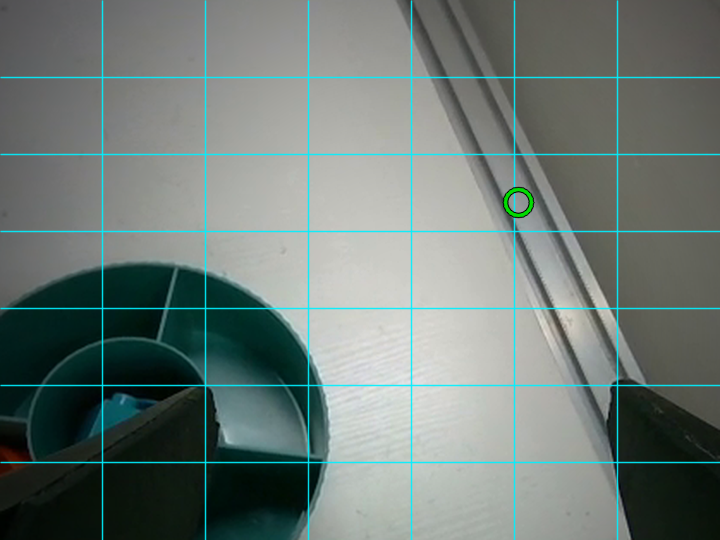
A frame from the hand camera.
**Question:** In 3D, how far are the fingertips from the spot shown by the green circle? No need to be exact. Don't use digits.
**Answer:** Thirty-five centimetres

